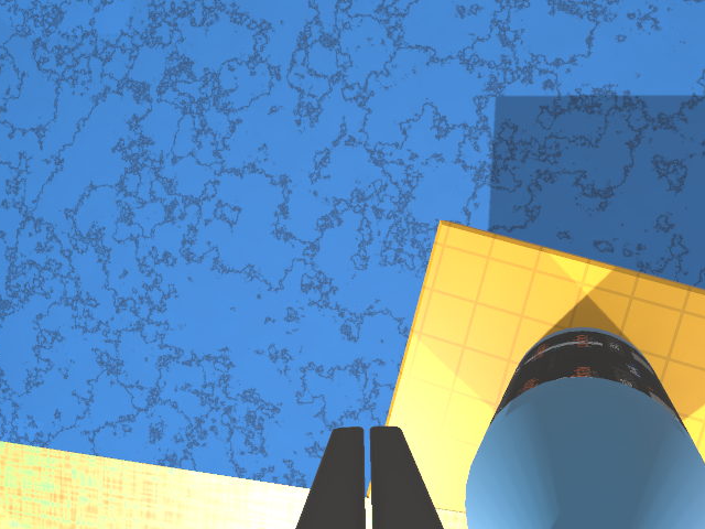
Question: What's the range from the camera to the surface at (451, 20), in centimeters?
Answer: It's roughly 122.3 centimeters from the lens.

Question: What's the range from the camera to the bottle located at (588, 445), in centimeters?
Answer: It's roughly 17.7 centimeters from the lens.

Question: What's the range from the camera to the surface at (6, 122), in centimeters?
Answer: It's roughly 151.7 centimeters from the lens.

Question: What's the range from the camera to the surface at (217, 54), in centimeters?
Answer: It's roughly 136.2 centimeters from the lens.

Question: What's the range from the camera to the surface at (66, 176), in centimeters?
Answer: It's roughly 147.6 centimeters from the lens.

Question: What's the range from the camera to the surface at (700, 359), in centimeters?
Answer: It's roughly 31.8 centimeters from the lens.

